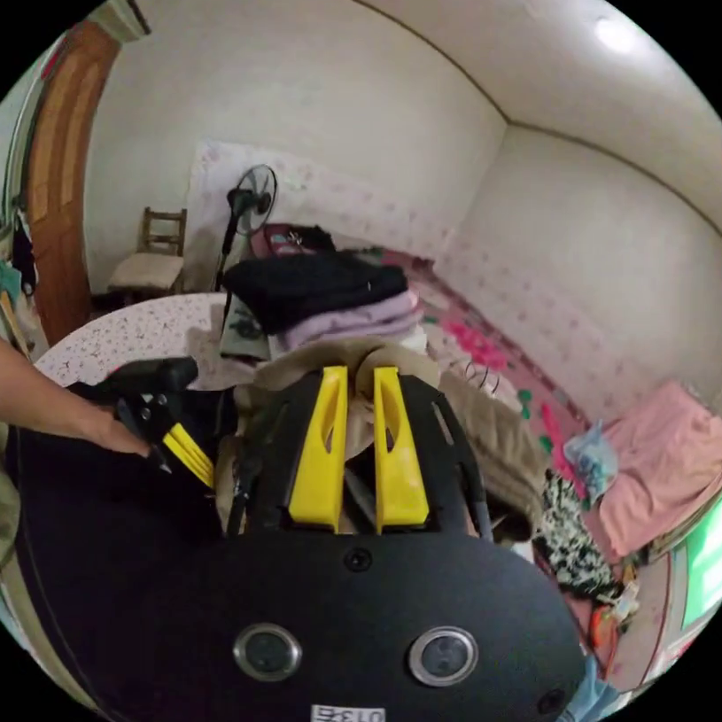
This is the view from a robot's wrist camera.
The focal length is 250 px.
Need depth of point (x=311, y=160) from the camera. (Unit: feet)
4.7 feet
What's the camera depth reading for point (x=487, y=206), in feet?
7.0 feet
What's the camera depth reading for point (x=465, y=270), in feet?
8.2 feet
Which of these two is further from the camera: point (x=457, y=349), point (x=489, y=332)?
point (x=489, y=332)
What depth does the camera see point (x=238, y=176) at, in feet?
4.2 feet
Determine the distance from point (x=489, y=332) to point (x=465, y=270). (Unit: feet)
3.0 feet
